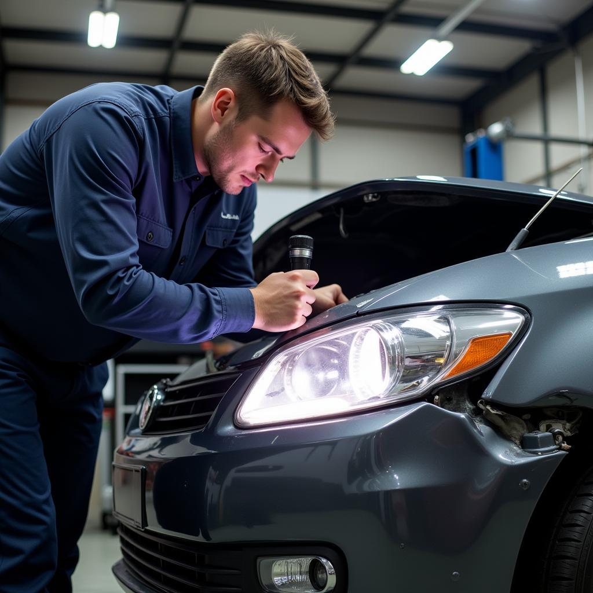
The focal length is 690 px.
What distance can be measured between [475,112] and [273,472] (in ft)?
32.7

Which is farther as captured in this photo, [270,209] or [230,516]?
[270,209]

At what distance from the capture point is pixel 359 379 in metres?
1.05

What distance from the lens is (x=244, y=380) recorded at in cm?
122

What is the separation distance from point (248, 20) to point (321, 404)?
24.5ft

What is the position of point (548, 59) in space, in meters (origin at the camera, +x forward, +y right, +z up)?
(8.57, 3.11, 2.92)

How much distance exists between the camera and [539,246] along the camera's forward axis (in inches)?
45.3

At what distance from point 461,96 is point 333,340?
9880 mm

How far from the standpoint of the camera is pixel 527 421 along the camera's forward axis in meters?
1.00

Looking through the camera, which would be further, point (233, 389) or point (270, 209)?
point (270, 209)

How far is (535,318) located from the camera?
1000mm

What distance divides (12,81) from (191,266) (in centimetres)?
841

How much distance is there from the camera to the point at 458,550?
0.93 meters

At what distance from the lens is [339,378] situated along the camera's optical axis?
3.53 ft

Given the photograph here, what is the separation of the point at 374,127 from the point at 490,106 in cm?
165

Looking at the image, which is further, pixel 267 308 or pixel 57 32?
pixel 57 32

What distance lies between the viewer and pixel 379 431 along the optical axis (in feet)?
3.11

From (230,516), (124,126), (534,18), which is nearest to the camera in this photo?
(230,516)

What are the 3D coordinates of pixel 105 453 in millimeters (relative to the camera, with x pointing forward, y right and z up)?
(4645, -1276, -1048)

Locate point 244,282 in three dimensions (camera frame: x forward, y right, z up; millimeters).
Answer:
(1821, -137, 36)

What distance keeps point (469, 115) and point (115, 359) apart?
7.26m

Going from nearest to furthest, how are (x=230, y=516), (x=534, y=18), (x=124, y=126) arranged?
(x=230, y=516) → (x=124, y=126) → (x=534, y=18)

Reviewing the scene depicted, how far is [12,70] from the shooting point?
8.87 meters
